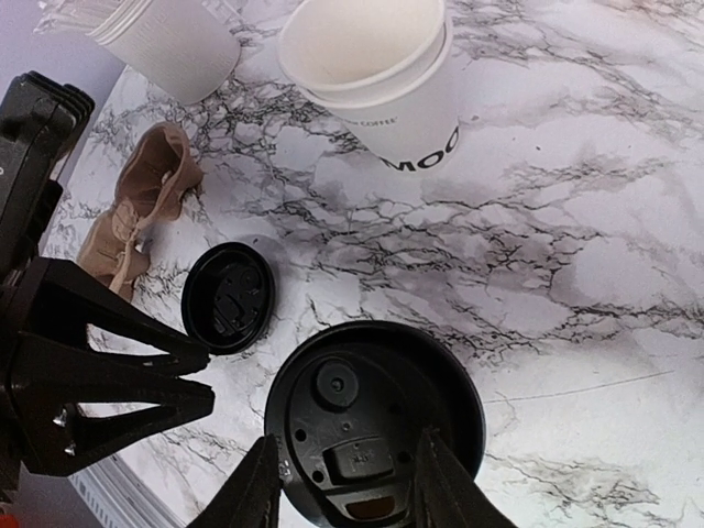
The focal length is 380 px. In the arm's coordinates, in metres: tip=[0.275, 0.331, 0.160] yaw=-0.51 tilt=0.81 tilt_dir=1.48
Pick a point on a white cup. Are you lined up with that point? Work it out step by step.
White cup: at (174, 43)
Where the gripper would land if lowered straight down: (379, 435)
Gap right in the image ≈ -0.210 m
Gap up in the image ≈ 0.325 m
Image right, in the arm's axes = (cos(yaw), sin(yaw)) = (cos(-0.51), sin(-0.51)) = (0.873, -0.488)
Image up, in the arm's axes = (-sin(yaw), cos(yaw)) = (0.488, 0.873)
Move = gap right × image right + gap up × image up = -0.210 × (0.873, -0.488) + 0.325 × (0.488, 0.873) = (-0.025, 0.386) m
Goal = tip + move = (0.275, 0.331) + (-0.025, 0.386) = (0.250, 0.717) m
Length of the move = √((-0.025)² + 0.386²) = 0.387 m
Lined up (within 0.02 m)? 0.387 ≥ 0.02, so no
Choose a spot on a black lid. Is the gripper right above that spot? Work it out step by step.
Black lid: at (231, 288)
Where the gripper would land if lowered straight down: (379, 435)
Gap right in the image ≈ -0.164 m
Gap up in the image ≈ 0.086 m
Image right, in the arm's axes = (cos(yaw), sin(yaw)) = (cos(-0.51), sin(-0.51)) = (0.873, -0.488)
Image up, in the arm's axes = (-sin(yaw), cos(yaw)) = (0.488, 0.873)
Move = gap right × image right + gap up × image up = -0.164 × (0.873, -0.488) + 0.086 × (0.488, 0.873) = (-0.101, 0.155) m
Goal = tip + move = (0.275, 0.331) + (-0.101, 0.155) = (0.174, 0.486) m
Length of the move = √((-0.101)² + 0.155²) = 0.185 m
Lined up (within 0.02 m)? 0.185 ≥ 0.02, so no
